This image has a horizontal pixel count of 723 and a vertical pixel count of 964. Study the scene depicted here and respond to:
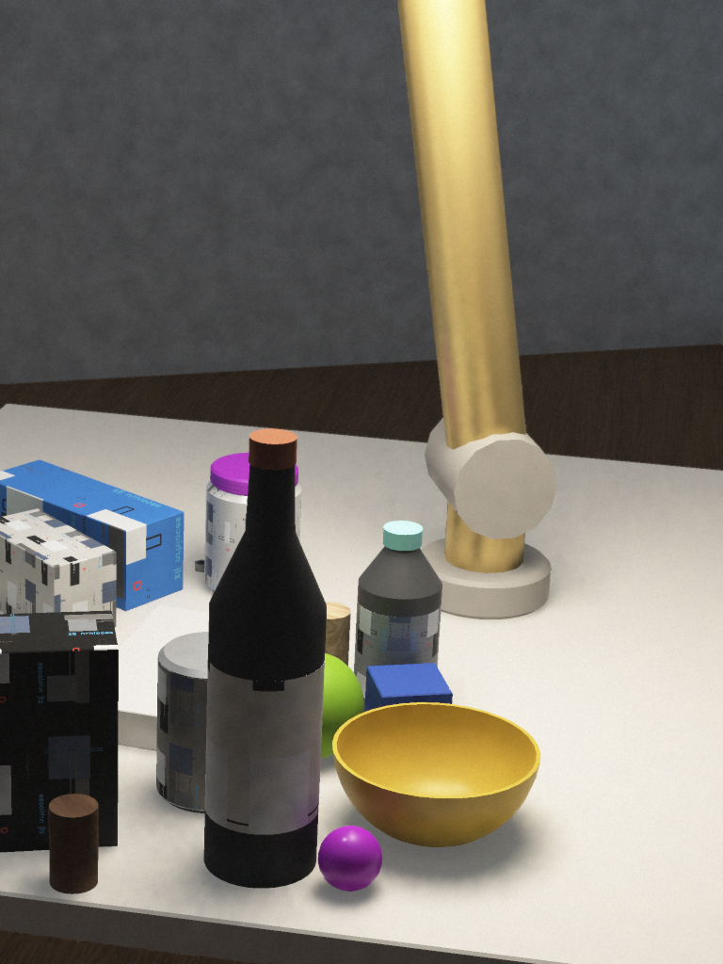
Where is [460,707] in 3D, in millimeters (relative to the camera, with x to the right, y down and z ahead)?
(72, 163, 1500)

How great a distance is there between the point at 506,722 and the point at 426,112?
508mm

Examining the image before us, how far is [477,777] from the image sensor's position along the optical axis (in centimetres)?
148.9

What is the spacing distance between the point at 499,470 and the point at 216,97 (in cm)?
339.3

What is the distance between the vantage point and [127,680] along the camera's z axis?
158.9cm

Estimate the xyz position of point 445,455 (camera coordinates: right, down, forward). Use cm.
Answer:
(7.3, -2.3, 179.5)

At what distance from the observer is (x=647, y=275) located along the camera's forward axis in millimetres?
5545

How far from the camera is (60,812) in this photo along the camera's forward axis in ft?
4.384

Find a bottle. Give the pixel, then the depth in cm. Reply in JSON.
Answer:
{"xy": [265, 688], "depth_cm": 131.8}

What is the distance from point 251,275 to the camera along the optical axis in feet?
16.989

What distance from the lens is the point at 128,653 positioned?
1634mm

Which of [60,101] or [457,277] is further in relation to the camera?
[60,101]

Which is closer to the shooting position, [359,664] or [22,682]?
[22,682]

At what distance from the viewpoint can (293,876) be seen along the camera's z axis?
137.3 centimetres

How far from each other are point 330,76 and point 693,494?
3138 millimetres

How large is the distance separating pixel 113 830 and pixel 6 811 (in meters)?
0.074

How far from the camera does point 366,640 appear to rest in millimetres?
1594

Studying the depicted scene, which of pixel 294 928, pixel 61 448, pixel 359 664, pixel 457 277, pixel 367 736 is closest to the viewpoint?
pixel 294 928

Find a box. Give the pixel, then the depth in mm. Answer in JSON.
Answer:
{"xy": [106, 522], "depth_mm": 1775}
